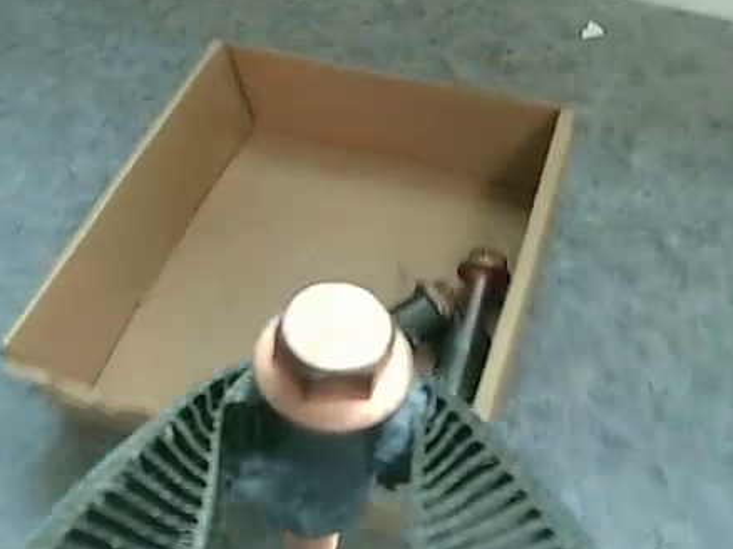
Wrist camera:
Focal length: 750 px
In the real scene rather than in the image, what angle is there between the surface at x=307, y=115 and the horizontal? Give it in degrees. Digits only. 88
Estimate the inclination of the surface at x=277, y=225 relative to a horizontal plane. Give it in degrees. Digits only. 1
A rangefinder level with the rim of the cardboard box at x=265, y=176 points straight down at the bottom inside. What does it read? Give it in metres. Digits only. 0.05
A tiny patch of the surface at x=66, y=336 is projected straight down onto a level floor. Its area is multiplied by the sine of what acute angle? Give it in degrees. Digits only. 1
